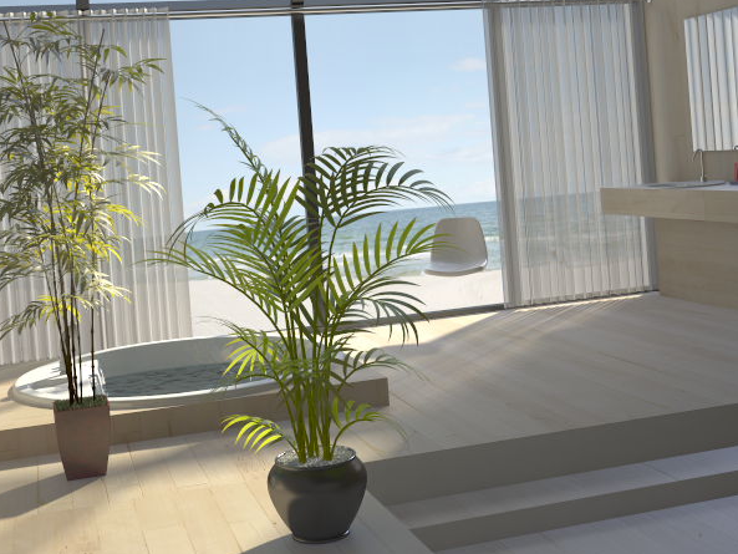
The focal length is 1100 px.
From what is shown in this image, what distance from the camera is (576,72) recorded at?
24.2 feet

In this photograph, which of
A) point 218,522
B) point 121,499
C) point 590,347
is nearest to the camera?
point 218,522

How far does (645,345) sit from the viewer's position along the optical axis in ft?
19.5

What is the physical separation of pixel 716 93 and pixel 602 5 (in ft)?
3.50

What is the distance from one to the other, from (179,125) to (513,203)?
10482 millimetres

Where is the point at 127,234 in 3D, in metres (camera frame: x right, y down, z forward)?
(-1.45, -0.26, 6.64)

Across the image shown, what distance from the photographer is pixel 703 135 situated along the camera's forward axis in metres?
7.08

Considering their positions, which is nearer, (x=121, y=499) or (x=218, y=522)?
(x=218, y=522)

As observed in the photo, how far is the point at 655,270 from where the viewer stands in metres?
7.71

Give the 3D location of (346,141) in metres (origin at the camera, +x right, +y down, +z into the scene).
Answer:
(-0.36, -2.16, 17.43)

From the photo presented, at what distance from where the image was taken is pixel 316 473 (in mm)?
3264

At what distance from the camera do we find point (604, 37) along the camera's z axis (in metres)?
7.46

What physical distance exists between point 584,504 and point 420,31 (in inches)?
553

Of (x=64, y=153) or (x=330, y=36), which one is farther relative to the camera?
(x=330, y=36)

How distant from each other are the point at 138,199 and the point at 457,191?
1141 centimetres

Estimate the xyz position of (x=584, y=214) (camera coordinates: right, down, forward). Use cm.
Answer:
(147, -43, 750)

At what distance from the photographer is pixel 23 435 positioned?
4.56 meters

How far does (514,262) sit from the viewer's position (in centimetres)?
741

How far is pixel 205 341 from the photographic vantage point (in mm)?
6263

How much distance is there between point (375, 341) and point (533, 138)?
72.2 inches

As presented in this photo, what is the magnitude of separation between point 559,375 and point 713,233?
214 cm

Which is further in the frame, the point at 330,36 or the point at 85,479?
the point at 330,36

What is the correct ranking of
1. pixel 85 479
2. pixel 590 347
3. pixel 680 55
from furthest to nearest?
pixel 680 55, pixel 590 347, pixel 85 479
